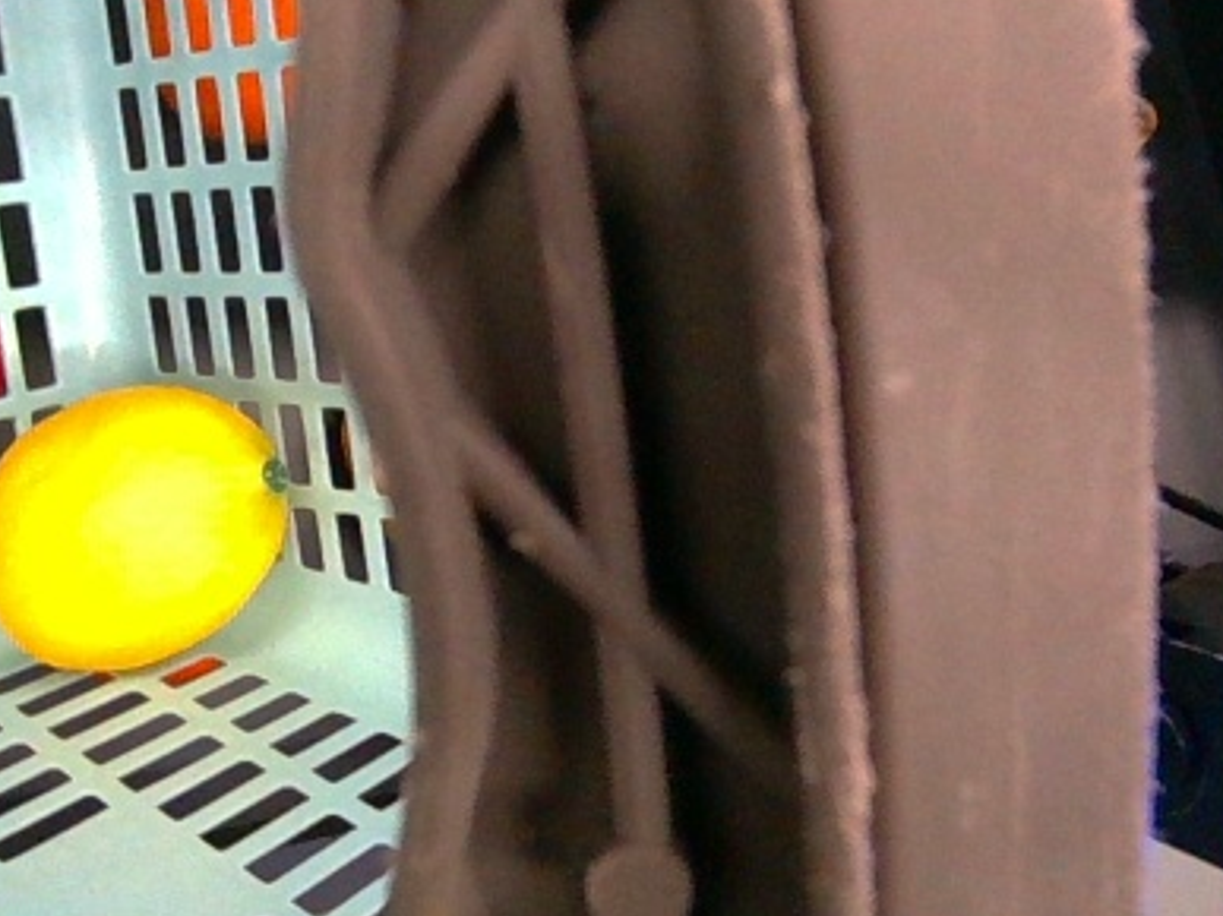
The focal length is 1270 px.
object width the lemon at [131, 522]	7.3 cm.
